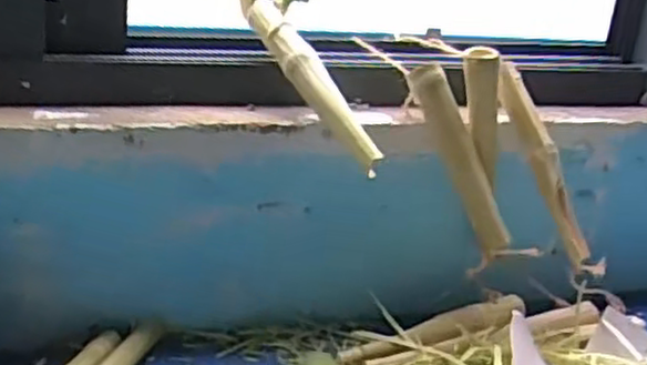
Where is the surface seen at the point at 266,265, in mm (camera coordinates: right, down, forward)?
(-49, 72, 683)

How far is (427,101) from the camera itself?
0.648 meters

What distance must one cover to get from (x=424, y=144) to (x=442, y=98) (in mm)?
50

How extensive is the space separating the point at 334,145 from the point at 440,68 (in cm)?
10.7

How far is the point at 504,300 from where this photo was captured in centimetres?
70.3

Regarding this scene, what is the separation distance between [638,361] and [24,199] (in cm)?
48.9

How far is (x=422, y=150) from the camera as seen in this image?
2.222ft

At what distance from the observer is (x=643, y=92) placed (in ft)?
2.622

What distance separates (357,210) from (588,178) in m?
0.234

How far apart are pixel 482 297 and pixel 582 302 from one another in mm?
90

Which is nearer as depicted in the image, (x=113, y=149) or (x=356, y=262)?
(x=113, y=149)

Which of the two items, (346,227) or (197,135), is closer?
(197,135)

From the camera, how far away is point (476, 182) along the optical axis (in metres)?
0.650

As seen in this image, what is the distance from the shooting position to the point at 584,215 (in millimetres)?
759

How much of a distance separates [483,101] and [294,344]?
0.839 feet

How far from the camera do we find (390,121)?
66.9 cm

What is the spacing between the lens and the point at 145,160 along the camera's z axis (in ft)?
1.988

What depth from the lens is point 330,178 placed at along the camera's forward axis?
65.7 centimetres

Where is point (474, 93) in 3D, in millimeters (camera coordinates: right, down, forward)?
(124, -73, 651)

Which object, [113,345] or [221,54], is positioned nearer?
[113,345]

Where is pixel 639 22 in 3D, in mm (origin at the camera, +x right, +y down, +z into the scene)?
(321, -162, 808)
